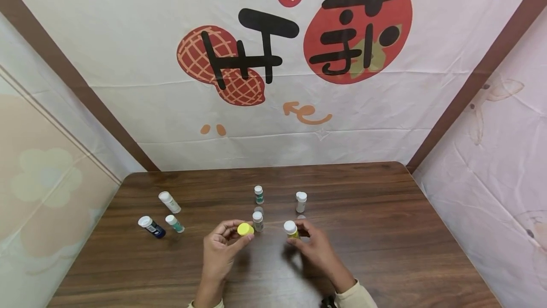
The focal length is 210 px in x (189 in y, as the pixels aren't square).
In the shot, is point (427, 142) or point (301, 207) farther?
point (427, 142)

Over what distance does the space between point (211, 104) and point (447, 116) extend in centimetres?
68.2

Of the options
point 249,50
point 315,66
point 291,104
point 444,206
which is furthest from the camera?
point 444,206

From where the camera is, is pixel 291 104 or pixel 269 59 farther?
pixel 291 104

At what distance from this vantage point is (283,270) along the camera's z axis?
512 mm

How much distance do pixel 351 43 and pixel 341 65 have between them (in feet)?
0.170

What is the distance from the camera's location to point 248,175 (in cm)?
72.6

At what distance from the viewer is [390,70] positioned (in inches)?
20.35

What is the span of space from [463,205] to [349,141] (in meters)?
0.373

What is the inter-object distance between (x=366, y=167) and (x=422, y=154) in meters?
0.202

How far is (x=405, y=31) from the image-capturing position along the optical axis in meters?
0.451

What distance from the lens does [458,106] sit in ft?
1.922

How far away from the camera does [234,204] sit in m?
0.636

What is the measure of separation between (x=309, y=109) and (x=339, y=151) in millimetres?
229

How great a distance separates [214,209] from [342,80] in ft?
1.772

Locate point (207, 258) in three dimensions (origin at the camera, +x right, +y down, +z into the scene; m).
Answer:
(-0.135, 0.207, 0.365)

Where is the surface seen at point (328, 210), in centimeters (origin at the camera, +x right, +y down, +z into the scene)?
(13.8, 19.6, 63.2)

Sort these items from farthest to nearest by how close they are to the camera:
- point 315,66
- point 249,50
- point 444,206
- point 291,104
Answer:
1. point 444,206
2. point 291,104
3. point 315,66
4. point 249,50

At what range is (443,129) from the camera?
0.654m

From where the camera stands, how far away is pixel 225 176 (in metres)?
0.716

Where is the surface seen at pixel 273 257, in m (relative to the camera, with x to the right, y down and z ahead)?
(-0.026, 0.299, 0.530)

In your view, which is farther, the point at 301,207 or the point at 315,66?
the point at 301,207

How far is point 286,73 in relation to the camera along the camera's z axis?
0.491 m
